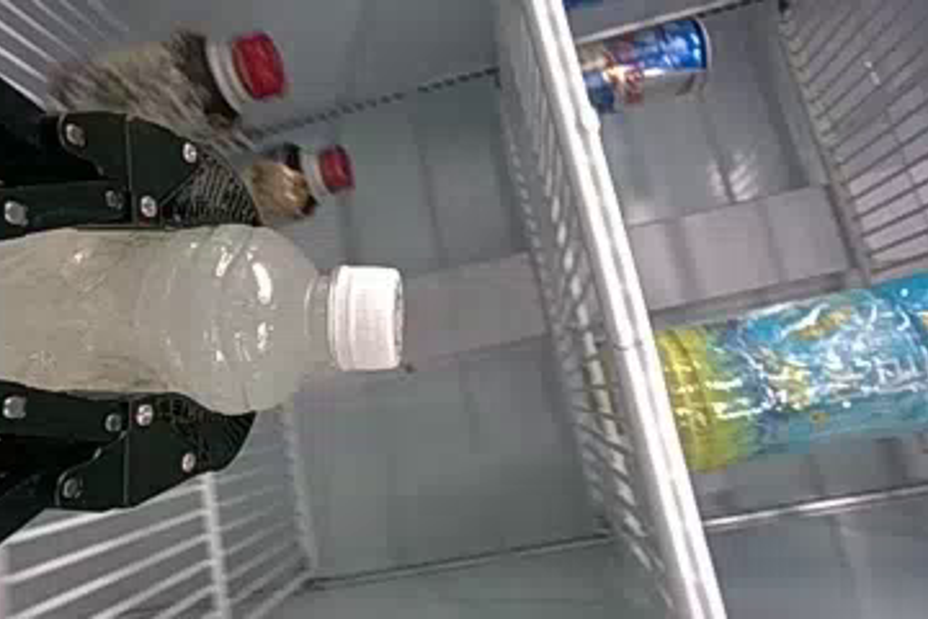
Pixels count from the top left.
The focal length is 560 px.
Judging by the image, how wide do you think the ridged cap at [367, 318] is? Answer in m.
I'd say 0.022 m.
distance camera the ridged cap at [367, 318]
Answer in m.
Its depth is about 0.155 m.
